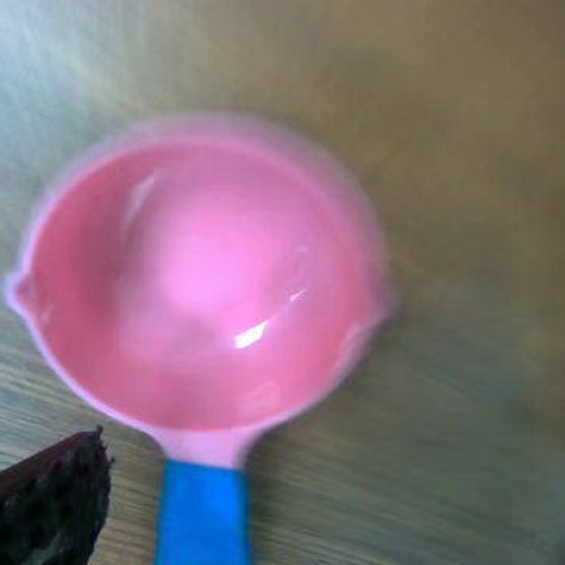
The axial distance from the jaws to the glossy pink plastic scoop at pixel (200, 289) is 5.1 cm.
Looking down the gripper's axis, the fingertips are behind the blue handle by 1.7 cm.
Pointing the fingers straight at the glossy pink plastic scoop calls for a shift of 4.1 cm to the left and 1.1 cm up.
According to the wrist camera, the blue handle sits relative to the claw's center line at 3.0 cm down.
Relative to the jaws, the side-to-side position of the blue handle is 3.6 cm to the left.
